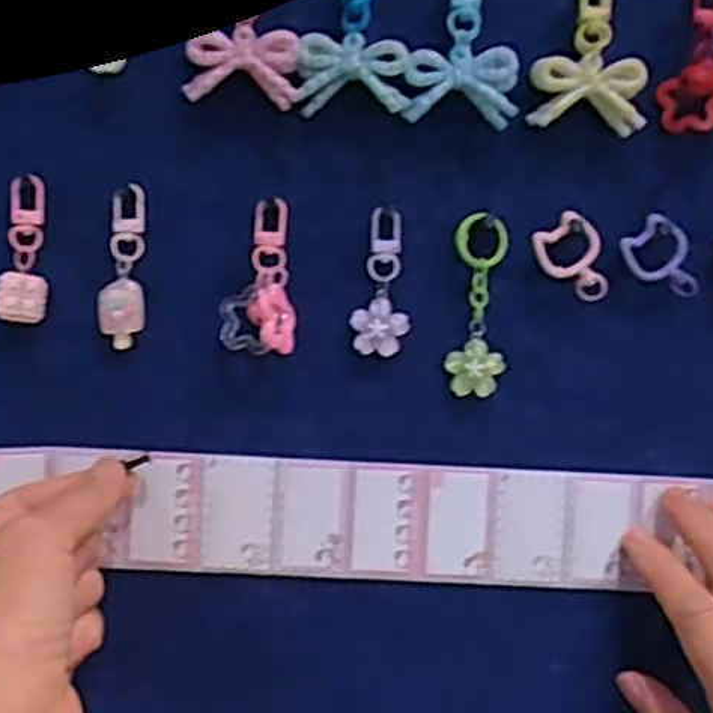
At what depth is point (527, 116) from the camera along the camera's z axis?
15.57 inches

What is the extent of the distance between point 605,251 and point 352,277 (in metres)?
0.110

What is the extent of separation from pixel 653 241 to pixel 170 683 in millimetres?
285

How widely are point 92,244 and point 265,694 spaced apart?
0.688ft

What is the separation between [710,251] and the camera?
398mm

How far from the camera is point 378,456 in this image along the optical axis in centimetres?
40.3

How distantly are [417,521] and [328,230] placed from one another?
134mm

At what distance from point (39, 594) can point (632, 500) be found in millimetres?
254

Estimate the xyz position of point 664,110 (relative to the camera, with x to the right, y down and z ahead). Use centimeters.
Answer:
(13.4, -10.7, 40.0)

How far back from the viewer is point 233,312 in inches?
15.19

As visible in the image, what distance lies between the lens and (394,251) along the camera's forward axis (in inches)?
15.46

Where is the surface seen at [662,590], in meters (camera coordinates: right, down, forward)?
(0.127, 0.097, 0.383)

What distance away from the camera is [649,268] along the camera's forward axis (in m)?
0.401

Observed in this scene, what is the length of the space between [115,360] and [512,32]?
0.224 m

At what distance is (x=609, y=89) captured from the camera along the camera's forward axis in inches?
15.41

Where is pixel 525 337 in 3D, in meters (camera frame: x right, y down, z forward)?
(0.074, -0.008, 0.402)

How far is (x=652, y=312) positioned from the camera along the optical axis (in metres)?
0.407

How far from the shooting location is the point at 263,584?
400mm
